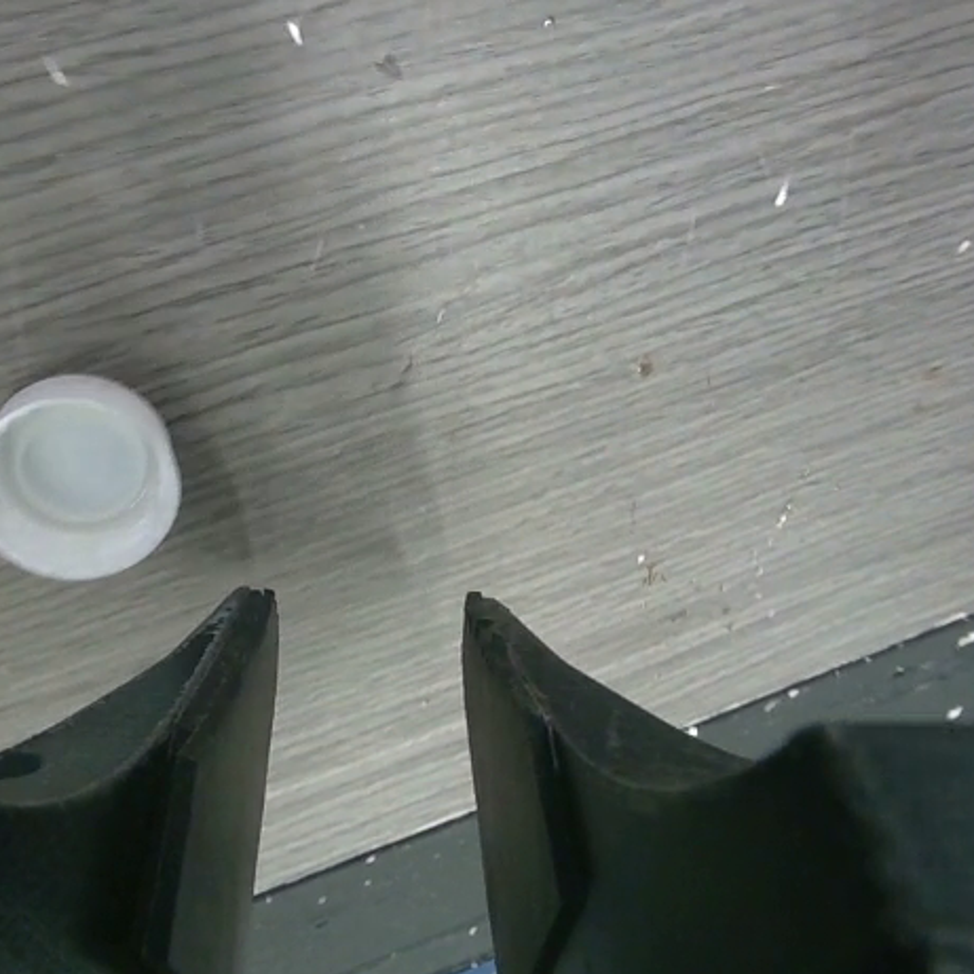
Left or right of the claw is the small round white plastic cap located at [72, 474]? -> left
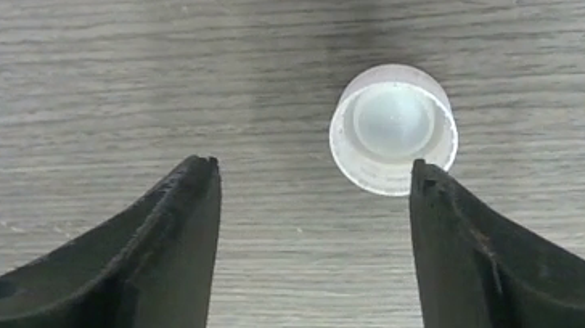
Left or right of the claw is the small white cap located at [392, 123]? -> right
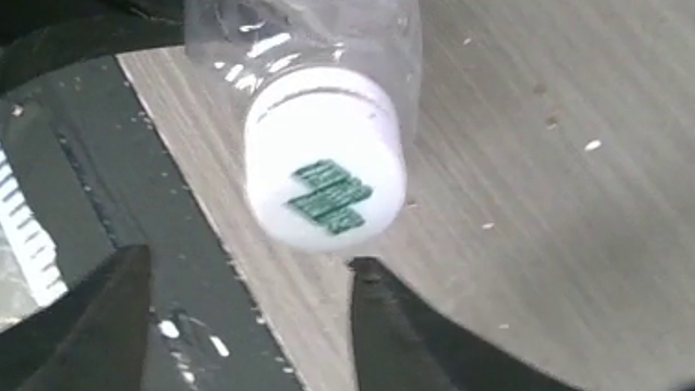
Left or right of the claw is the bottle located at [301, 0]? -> right
